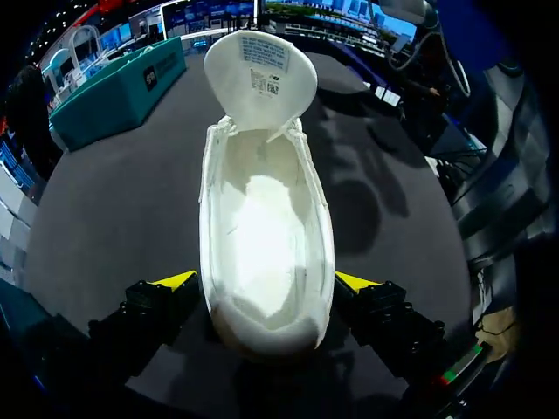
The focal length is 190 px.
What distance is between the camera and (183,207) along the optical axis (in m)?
0.201

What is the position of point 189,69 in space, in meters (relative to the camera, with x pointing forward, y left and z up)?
(0.449, 0.293, 0.482)

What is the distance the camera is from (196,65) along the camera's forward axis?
46.6cm

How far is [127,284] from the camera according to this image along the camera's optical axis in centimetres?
14.9

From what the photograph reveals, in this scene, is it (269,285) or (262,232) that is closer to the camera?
(269,285)

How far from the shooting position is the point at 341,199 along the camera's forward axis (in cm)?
22.0

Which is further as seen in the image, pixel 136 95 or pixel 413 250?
pixel 136 95

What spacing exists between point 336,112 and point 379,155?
131 mm

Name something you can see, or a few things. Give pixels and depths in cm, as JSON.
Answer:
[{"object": "tongue", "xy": [258, 78], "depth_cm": 10.5}]

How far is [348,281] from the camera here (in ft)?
0.283

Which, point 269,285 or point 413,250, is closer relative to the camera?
point 269,285

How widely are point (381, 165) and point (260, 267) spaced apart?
0.243 metres

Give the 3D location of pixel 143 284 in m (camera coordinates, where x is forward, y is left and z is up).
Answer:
(0.068, 0.063, -0.036)

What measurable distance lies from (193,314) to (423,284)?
0.273 m

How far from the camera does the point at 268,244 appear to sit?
168 millimetres

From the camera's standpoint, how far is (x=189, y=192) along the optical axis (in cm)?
21.2

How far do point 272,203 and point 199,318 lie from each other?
136 millimetres

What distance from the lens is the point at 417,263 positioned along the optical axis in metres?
0.181
